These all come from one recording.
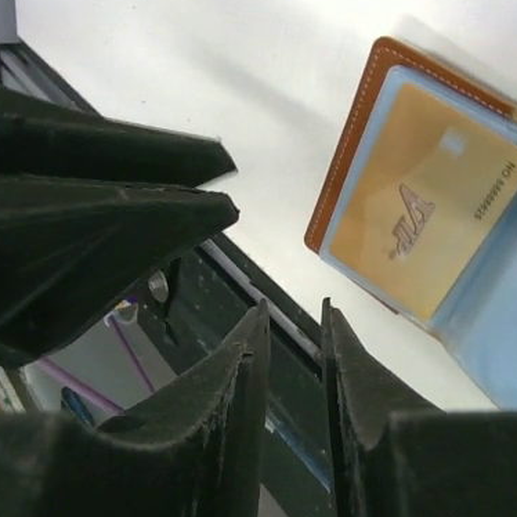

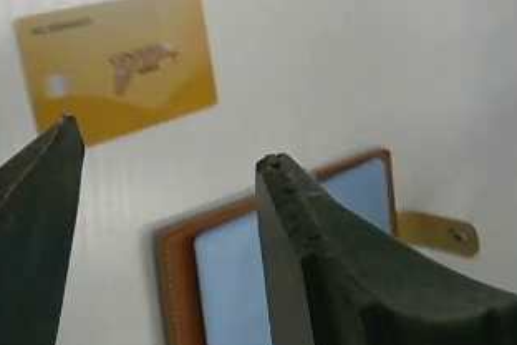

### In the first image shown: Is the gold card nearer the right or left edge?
right

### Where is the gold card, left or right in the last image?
left

